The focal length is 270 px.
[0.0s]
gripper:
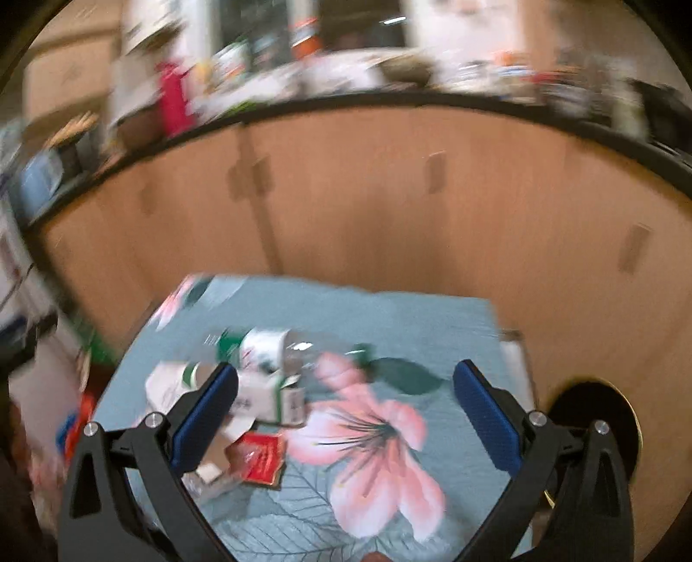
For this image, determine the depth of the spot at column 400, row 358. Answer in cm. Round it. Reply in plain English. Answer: Estimated at 33 centimeters.
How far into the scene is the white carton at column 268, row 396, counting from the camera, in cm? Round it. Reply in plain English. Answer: 27 centimeters, roughly.
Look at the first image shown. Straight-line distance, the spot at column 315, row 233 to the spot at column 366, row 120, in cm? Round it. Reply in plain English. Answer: It comes to 33 centimeters.
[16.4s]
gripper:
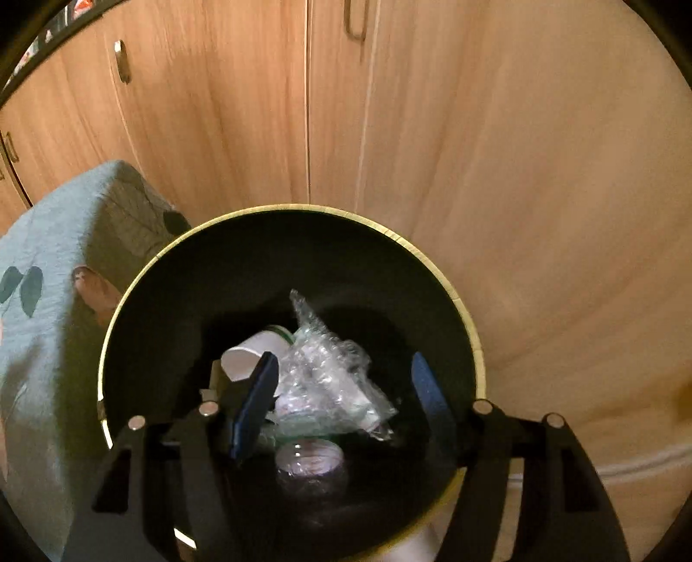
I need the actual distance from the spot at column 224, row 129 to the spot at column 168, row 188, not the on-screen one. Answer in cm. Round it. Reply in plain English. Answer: Looks like 20 centimeters.
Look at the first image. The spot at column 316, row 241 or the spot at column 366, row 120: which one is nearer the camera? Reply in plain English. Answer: The spot at column 366, row 120, it seems.
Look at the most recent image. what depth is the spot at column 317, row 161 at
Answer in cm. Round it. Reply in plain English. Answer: 56 centimeters or so.
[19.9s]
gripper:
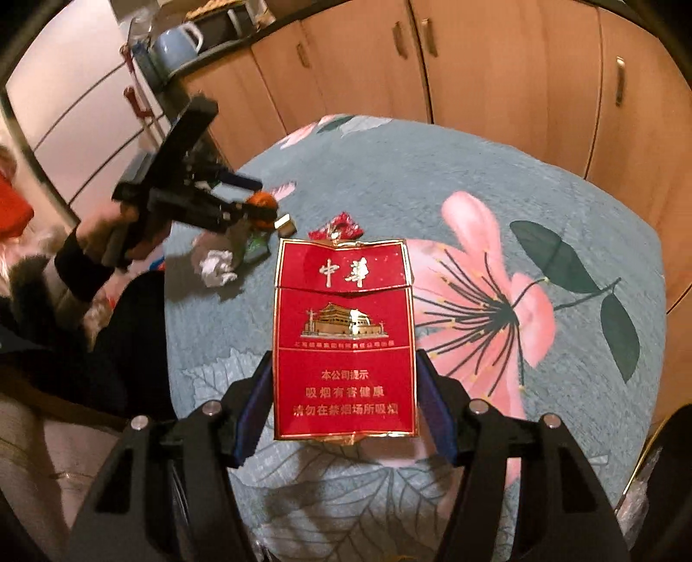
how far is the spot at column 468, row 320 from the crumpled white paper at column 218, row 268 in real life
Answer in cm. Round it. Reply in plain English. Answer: I'd say 21 centimeters.
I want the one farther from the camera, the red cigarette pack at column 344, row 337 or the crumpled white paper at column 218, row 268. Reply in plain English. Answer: The crumpled white paper sits farther back.
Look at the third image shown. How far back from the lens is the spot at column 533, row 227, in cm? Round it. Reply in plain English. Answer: Roughly 19 centimeters from the viewpoint.
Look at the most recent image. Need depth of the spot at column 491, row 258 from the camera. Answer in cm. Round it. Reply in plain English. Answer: It's roughly 19 centimeters from the lens.
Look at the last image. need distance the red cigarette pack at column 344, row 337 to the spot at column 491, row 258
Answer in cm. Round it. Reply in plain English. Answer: Looks like 15 centimeters.
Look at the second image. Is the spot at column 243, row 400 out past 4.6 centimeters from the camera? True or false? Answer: true
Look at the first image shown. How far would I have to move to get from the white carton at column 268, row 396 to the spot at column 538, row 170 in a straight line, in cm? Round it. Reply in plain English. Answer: Approximately 70 centimeters.
